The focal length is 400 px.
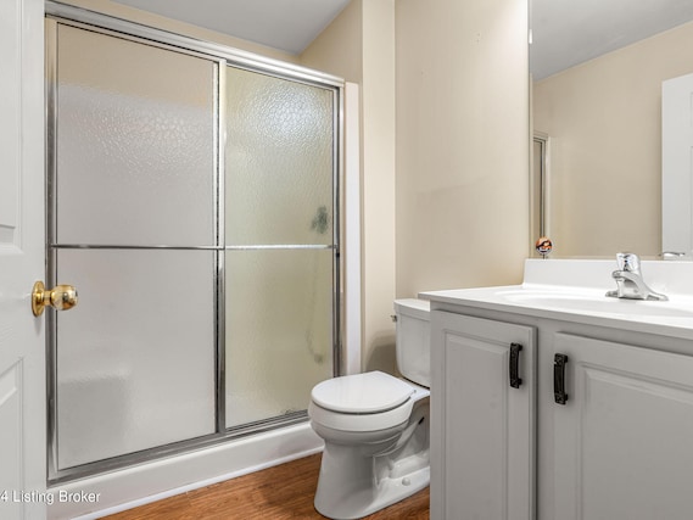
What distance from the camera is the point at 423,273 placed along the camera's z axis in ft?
6.59

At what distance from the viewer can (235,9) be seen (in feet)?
7.43

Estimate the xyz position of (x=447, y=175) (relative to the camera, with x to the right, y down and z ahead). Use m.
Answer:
(0.47, -0.39, 1.83)

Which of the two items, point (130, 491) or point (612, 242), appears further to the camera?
point (130, 491)

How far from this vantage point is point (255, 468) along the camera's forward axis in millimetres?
1859

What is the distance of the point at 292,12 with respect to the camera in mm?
2293

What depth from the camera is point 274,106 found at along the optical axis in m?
2.02

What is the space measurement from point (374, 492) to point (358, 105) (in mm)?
1863

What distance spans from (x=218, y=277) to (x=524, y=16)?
66.7 inches

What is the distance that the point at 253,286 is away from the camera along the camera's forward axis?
197 centimetres

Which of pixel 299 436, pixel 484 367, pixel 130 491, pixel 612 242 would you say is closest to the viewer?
pixel 484 367

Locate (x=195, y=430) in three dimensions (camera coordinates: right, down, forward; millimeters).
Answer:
(-681, 770, 1802)

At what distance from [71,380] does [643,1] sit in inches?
94.9

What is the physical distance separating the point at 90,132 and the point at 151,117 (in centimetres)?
24

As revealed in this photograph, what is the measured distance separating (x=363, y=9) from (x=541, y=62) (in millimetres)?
1039

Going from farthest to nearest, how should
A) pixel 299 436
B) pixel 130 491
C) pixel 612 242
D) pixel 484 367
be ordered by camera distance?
1. pixel 299 436
2. pixel 130 491
3. pixel 612 242
4. pixel 484 367

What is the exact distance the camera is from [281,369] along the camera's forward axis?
2.07 meters

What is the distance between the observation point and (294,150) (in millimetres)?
2066

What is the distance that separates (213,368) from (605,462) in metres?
1.57

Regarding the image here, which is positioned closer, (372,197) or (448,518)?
(448,518)

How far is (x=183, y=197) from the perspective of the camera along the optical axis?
1.79 m

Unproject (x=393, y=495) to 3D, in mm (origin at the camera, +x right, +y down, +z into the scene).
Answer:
(192, 945, 1592)

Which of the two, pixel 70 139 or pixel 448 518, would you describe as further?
pixel 70 139
